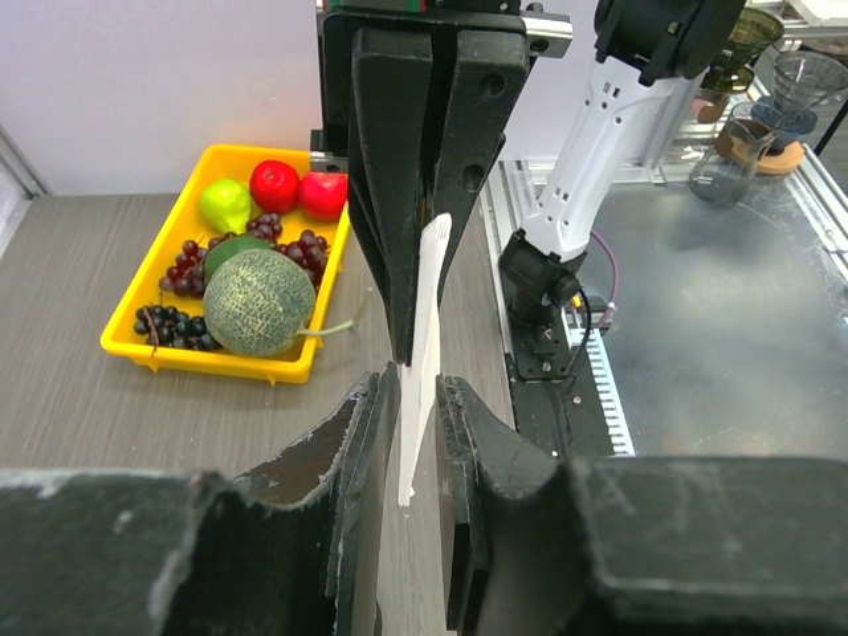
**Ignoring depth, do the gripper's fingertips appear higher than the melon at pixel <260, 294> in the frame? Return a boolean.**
false

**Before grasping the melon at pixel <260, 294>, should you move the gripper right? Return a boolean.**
false

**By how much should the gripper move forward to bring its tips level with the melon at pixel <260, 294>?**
approx. 27.8 centimetres

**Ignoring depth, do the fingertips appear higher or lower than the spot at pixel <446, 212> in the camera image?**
lower

